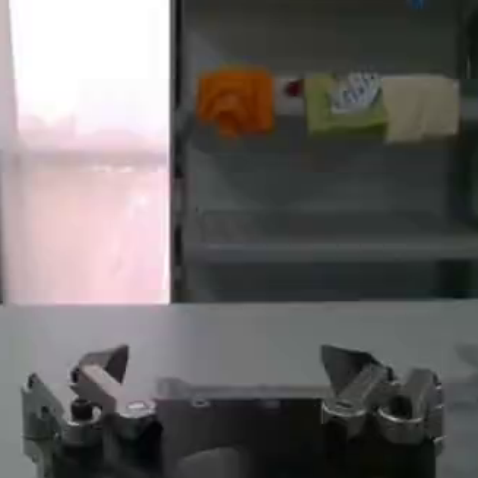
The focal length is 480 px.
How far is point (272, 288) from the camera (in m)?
1.621
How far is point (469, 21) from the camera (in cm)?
149.1
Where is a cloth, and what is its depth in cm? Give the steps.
Position in the image: (236, 89)
Endpoints: (198, 103), (272, 103)
Size in the image = 272 - 198 = 74 px
Physical size ≈ 17.7 cm
Distance = focal length * physical size / size in the image = 480 * 17.7 / 74 = 114.8 cm
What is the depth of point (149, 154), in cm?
173.7
